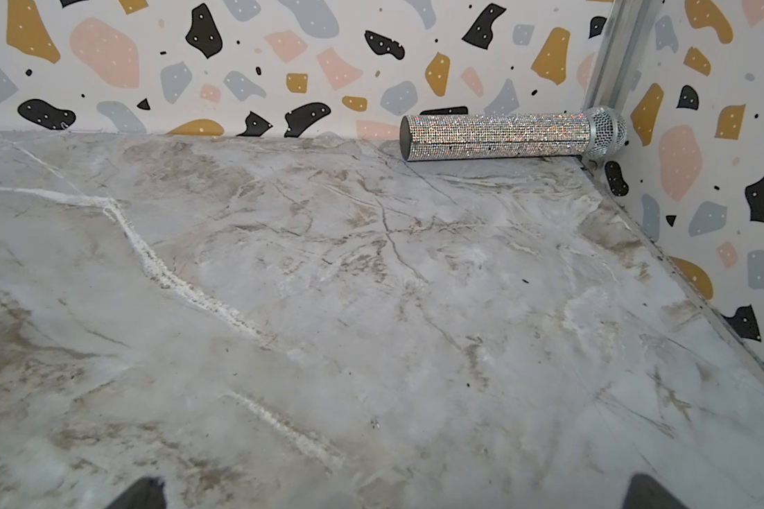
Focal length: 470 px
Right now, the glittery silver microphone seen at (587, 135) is 426 mm from the gripper tips.
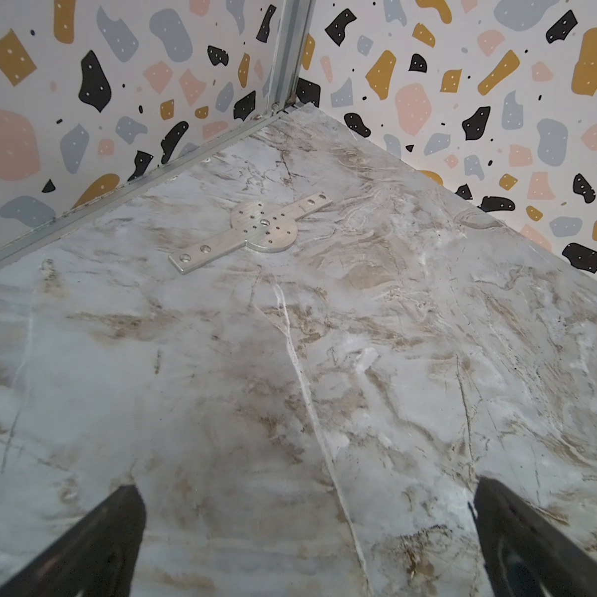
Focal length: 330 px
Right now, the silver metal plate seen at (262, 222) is 276 mm from the gripper tips.
